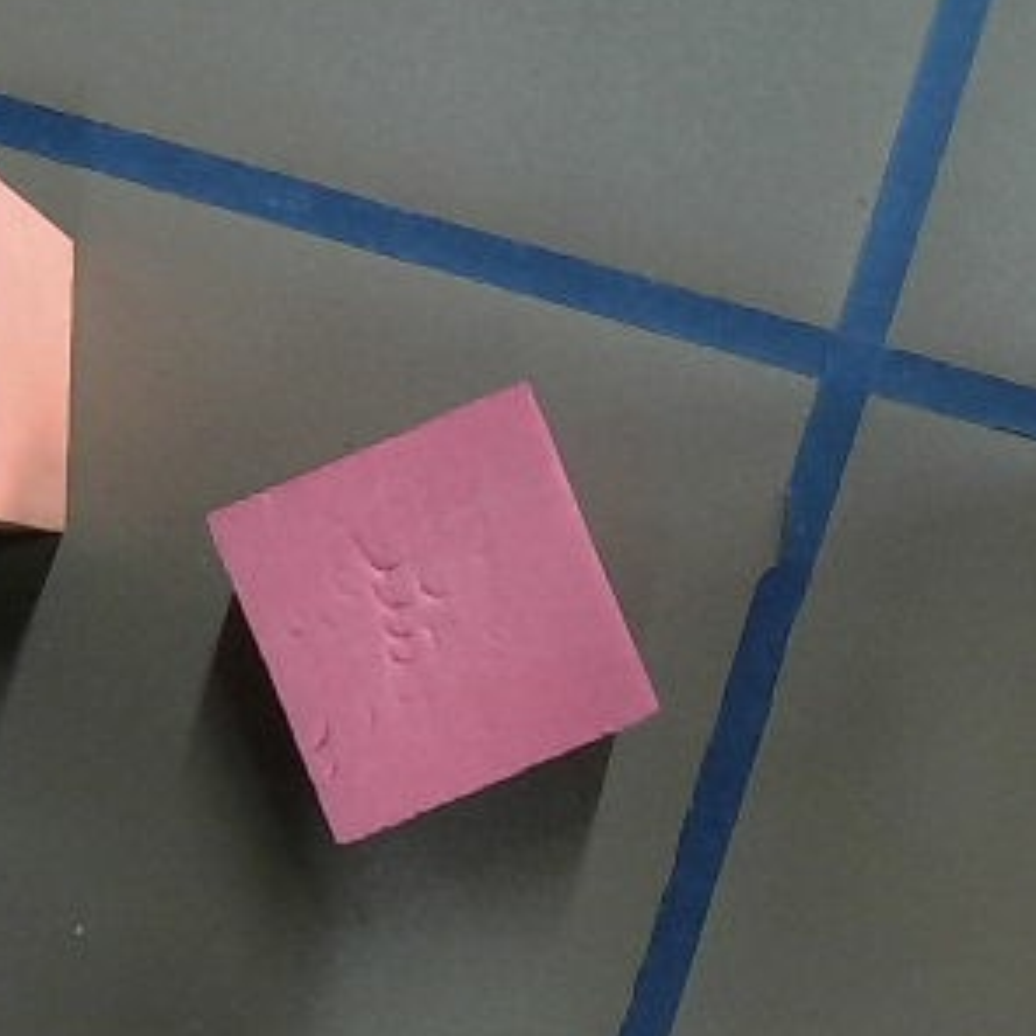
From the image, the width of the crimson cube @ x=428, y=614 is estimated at 5.9 cm.
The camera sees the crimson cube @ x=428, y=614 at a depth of 27.6 cm.
